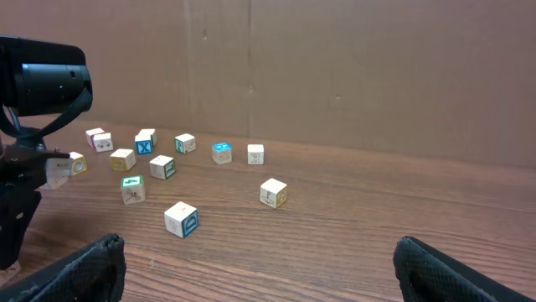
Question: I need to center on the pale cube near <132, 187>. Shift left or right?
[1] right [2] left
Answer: [2]

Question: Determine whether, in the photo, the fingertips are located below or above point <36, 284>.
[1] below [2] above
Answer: [2]

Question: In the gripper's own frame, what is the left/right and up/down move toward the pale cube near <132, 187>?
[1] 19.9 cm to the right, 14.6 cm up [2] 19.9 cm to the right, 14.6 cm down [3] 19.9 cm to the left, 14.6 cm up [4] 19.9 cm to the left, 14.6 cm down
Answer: [4]

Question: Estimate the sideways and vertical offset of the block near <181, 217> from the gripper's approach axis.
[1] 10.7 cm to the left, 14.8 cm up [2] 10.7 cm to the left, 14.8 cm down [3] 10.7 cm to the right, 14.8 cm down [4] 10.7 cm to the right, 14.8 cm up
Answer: [2]

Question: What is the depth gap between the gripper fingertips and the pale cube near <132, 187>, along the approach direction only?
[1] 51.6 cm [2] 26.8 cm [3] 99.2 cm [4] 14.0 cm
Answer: [2]

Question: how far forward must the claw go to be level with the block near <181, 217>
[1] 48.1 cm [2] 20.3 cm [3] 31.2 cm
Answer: [2]

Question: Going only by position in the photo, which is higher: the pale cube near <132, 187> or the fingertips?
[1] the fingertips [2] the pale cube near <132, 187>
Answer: [2]

